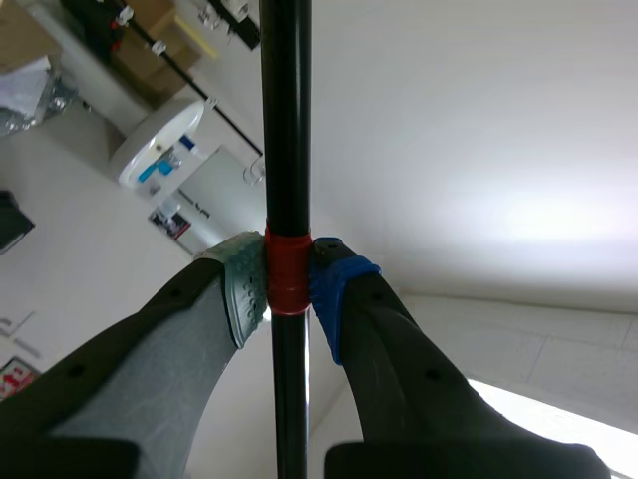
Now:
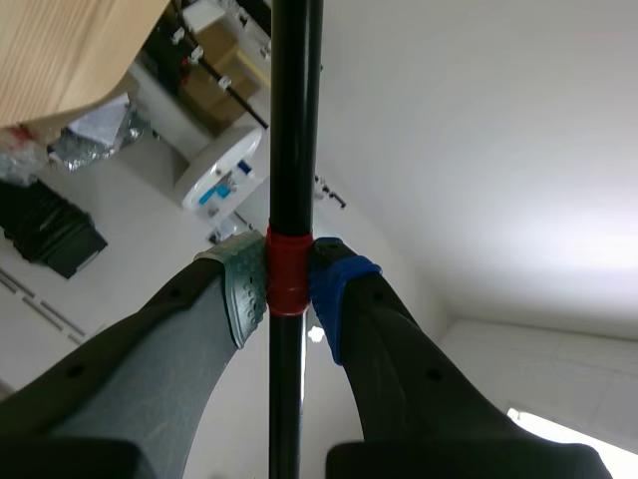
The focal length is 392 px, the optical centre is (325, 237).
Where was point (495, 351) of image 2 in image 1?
[441, 323]
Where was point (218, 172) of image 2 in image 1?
[158, 147]
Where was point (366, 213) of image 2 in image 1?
[315, 190]
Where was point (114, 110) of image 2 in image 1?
[33, 75]
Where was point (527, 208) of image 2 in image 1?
[470, 183]
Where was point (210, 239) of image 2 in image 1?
[154, 220]
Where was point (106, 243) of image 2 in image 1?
[32, 225]
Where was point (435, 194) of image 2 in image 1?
[382, 169]
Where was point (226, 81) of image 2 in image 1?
[161, 46]
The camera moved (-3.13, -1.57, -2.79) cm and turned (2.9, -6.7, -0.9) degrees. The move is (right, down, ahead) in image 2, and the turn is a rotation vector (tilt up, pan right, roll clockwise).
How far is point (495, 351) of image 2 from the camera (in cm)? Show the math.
In image 1: (441, 323)
Lens distortion: small
Corrected for the turn = (441, 323) rotated by (-2.9, 6.7, 0.9) degrees = (493, 351)
Shift in x = 493 - 495 = -2 px, too small to triangulate
Depth ~ 228.9 cm
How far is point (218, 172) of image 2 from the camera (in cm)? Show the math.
In image 1: (158, 147)
Lens distortion: small
Corrected for the turn = (158, 147) rotated by (-2.9, 6.7, 0.9) degrees = (212, 169)
Shift in x = 212 - 218 = -6 px, too small to triangulate
Depth ~ 211.5 cm
